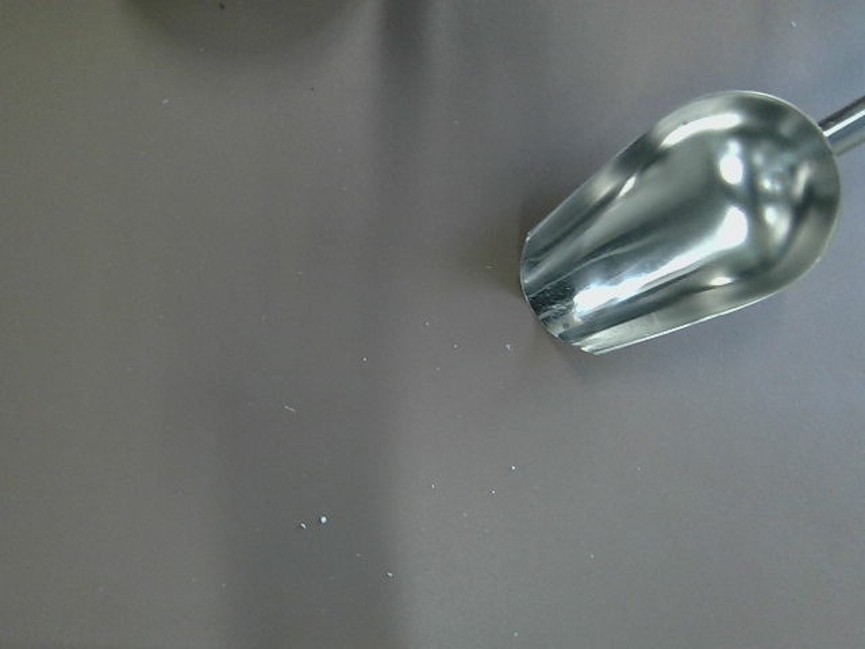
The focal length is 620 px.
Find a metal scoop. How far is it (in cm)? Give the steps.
Position in the image: (712, 210)
Endpoints: (650, 130), (761, 298)
Size in pixels = sqrt((761 - 650)**2 + (298 - 130)**2) = 201 px
True size ~ 9.7 cm
Distance = focal length * true size / size in pixels = 620 * 9.7 / 201 = 29.9 cm
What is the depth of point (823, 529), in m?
0.323
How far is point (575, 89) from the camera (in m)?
0.326
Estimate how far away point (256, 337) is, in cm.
32.7
